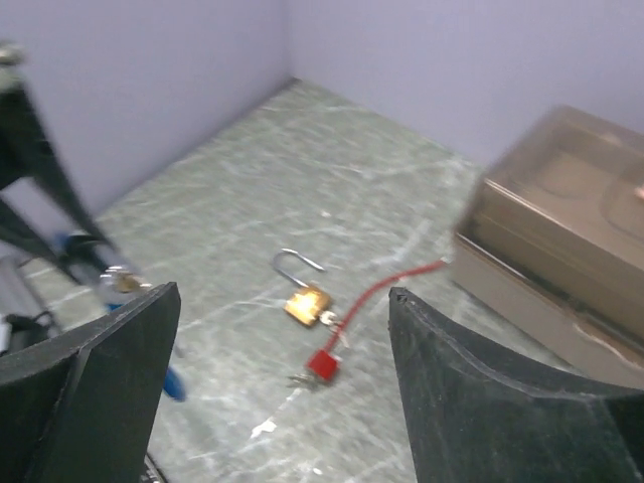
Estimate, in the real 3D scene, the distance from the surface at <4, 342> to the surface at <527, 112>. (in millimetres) 774 millimetres
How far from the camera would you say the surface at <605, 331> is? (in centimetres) 48.7 centimetres
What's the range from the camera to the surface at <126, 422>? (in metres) 0.101 metres
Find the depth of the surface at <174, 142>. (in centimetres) 88.0 centimetres
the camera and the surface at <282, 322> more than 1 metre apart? No
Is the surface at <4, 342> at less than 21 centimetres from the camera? No
